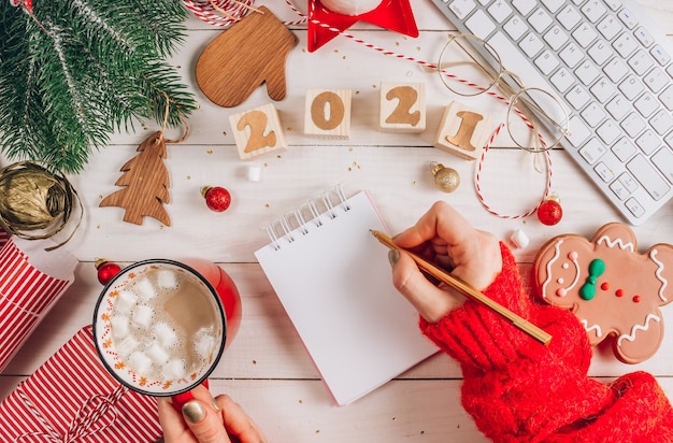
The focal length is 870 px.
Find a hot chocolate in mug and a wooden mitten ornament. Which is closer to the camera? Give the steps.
Hot chocolate in mug: at (166, 325), depth ≈ 65.5 cm
Wooden mitten ornament: at (246, 60), depth ≈ 72.5 cm
Depths: 65.5 < 72.5
Closer: hot chocolate in mug
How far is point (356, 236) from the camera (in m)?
0.718
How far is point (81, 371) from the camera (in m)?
0.712
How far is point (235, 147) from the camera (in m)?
0.732
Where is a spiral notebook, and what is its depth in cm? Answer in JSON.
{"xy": [343, 294], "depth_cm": 71.8}
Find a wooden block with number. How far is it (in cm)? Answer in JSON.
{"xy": [258, 131], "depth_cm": 70.8}
